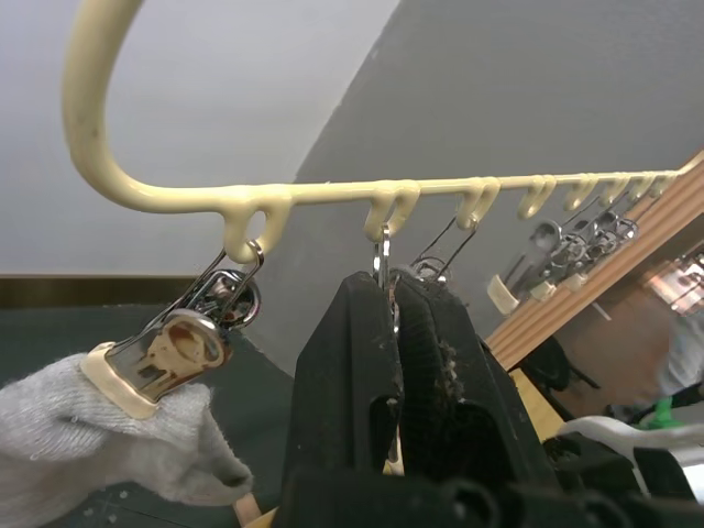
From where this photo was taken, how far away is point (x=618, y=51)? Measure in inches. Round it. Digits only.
22
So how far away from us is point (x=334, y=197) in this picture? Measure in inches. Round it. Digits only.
4
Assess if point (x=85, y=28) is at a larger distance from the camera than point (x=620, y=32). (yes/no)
no
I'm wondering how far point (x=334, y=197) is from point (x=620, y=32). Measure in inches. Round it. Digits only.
26
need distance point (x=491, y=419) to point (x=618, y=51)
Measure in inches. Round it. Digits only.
27
